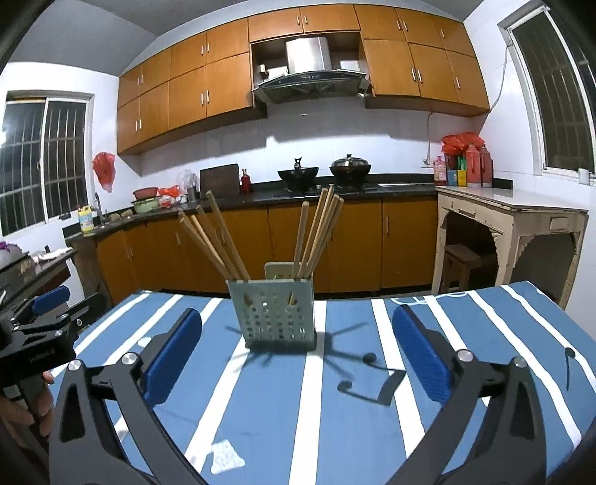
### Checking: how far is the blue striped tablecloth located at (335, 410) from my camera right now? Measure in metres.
0.24 meters

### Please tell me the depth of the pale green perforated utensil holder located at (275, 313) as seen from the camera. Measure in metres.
0.35 meters

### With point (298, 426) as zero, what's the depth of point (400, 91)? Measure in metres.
1.09 meters

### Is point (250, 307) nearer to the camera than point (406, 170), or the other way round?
point (250, 307)

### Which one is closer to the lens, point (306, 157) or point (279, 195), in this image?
point (279, 195)

